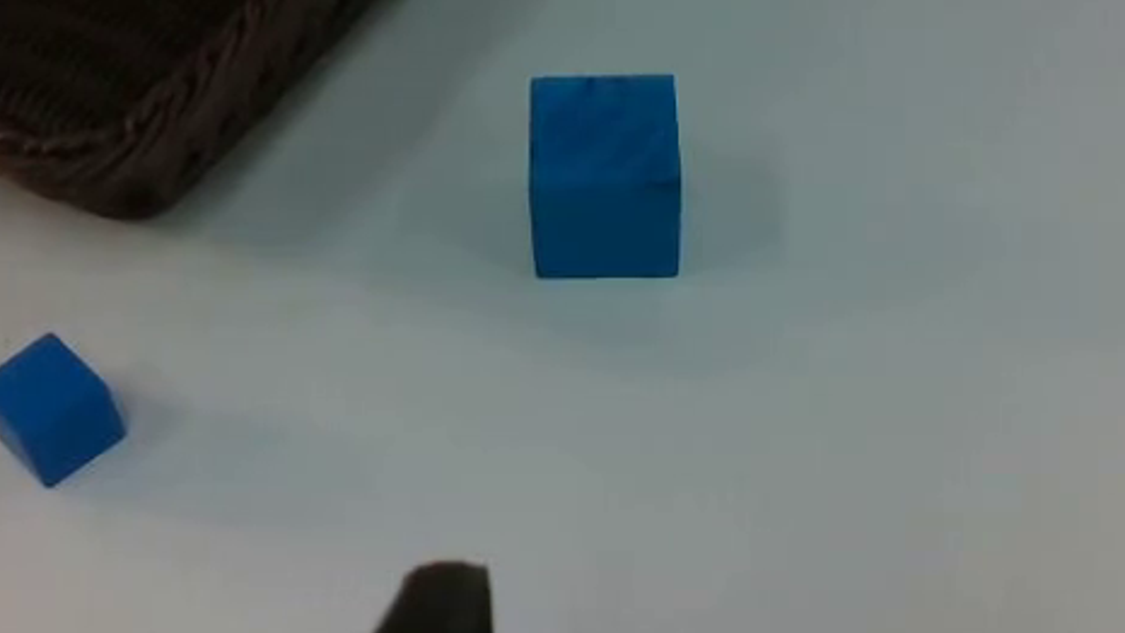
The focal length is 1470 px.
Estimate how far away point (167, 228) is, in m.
0.53
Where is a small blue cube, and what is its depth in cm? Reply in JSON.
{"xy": [47, 407], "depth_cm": 44.5}
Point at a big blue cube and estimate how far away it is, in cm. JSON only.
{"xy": [607, 177], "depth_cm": 46.8}
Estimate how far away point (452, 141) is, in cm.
55.1
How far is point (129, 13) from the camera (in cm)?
58.3
